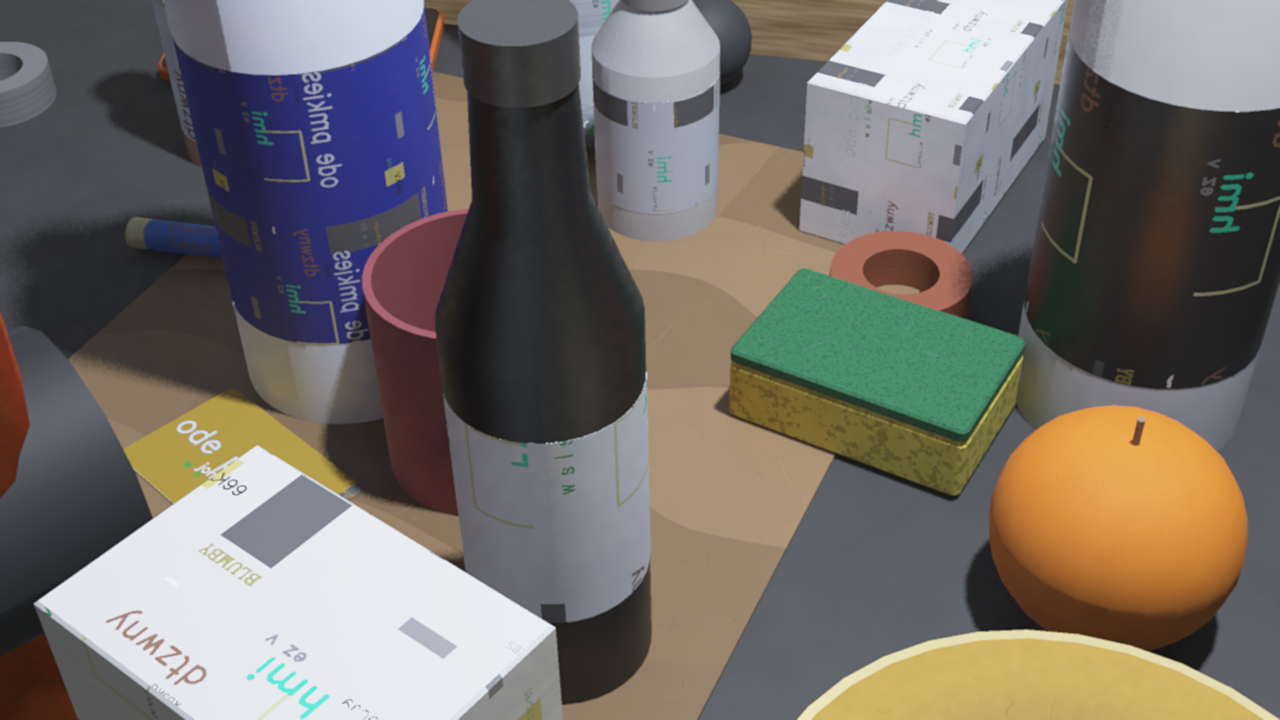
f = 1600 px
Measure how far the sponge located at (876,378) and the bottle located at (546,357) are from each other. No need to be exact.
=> Approximately 20 centimetres
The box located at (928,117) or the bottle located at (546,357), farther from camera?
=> The box
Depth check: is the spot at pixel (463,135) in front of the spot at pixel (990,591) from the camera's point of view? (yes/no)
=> No
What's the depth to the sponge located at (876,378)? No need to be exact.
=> Approximately 59 centimetres
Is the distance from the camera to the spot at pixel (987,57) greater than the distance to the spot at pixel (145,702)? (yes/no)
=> Yes
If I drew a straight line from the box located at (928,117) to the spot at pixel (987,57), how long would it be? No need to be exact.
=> Approximately 5 centimetres
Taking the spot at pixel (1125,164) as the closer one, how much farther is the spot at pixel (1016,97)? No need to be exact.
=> Approximately 18 centimetres
